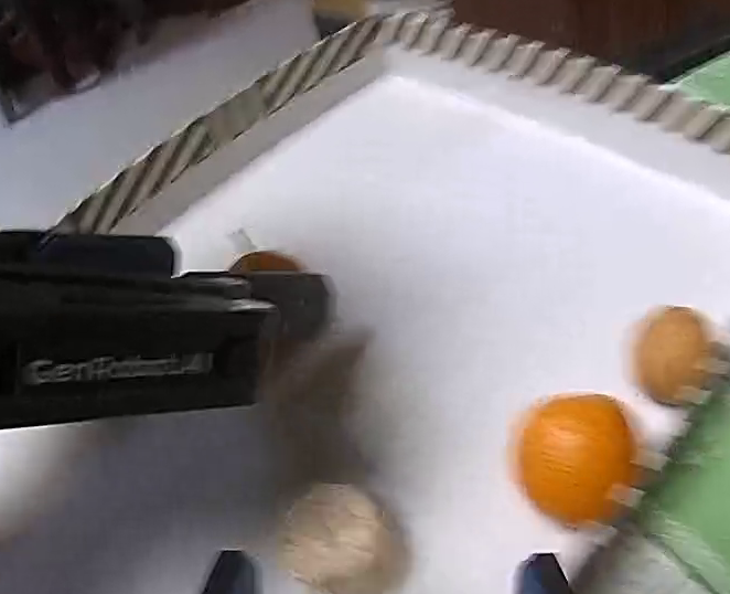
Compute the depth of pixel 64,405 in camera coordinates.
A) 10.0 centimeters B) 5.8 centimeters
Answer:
A) 10.0 centimeters
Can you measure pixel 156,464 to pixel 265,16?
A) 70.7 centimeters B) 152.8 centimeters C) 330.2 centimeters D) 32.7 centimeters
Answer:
C) 330.2 centimeters
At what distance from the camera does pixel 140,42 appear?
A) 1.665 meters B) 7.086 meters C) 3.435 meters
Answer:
C) 3.435 meters
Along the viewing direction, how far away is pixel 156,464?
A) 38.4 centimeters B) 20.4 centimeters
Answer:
B) 20.4 centimeters
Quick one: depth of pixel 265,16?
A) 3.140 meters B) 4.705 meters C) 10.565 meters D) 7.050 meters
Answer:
A) 3.140 meters
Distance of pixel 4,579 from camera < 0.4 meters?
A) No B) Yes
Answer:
B) Yes
